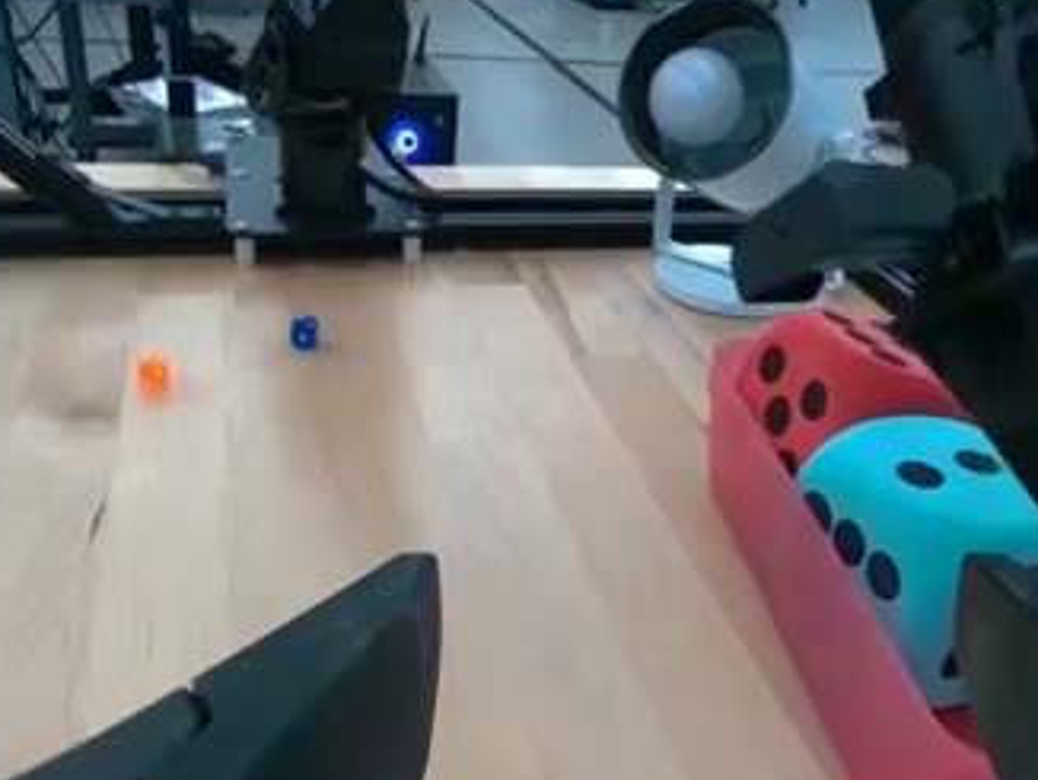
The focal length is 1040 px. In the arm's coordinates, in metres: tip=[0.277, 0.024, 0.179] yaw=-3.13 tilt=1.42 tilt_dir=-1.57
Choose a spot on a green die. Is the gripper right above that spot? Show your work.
Green die: at (924, 530)
Where the gripper would land: below the image
Gap right in the image ~ 0.101 m
Gap up in the image ~ 0.194 m
Image right, in the arm's axes = (cos(yaw), sin(yaw)) = (cos(-3.13), sin(-3.13)) = (-1.000, -0.012)
Image up, in the arm's axes = (-sin(yaw), cos(yaw)) = (0.012, -1.000)
Move = gap right * image right + gap up * image up = 0.101 * (-1.000, -0.012) + 0.194 * (0.012, -1.000) = (-0.099, -0.195) m
Goal = tip + move = (0.277, 0.024) + (-0.099, -0.195) = (0.178, -0.171) m
Distance to move = sqrt((-0.099)**2 + (-0.195)**2) = 0.219 m
Lined up (within 0.02 m)? 0.219 >= 0.02, so no
